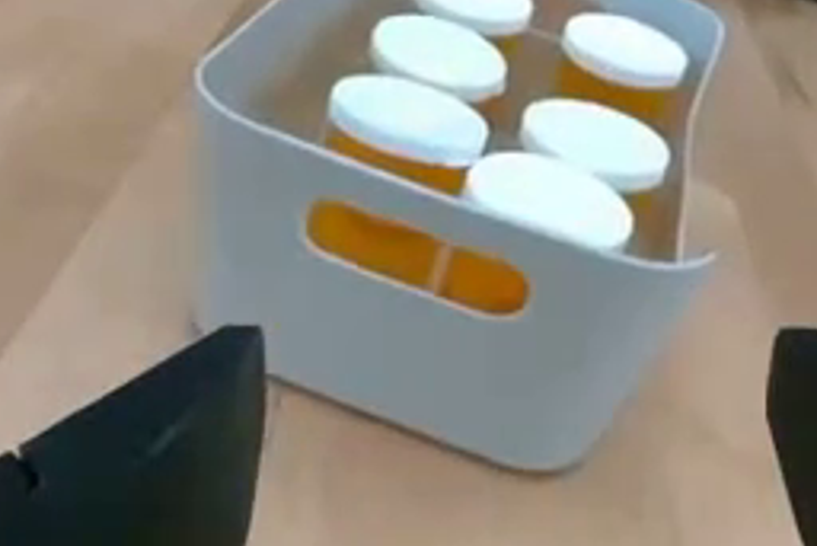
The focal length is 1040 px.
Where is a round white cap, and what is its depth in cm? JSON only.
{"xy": [394, 113], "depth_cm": 29.1}
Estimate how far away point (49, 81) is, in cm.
39.9
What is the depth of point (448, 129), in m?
0.29
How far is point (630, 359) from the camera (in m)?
0.25
